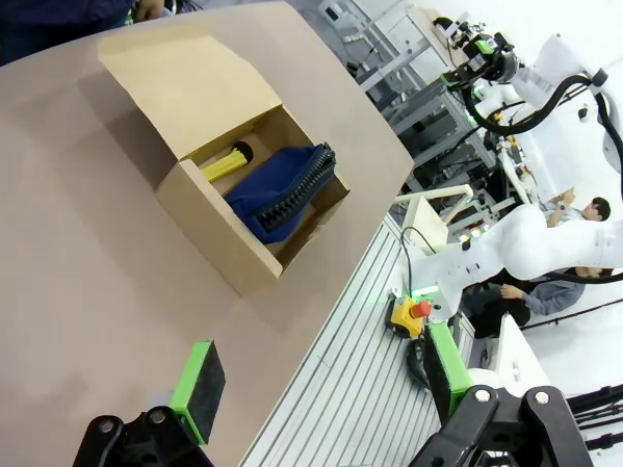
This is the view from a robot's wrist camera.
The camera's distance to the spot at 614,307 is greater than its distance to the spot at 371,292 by 126 cm.
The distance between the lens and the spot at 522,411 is 9 cm.
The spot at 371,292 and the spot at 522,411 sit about 80 cm from each other.
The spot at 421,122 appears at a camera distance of 268 cm.
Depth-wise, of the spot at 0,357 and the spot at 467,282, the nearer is the spot at 0,357.
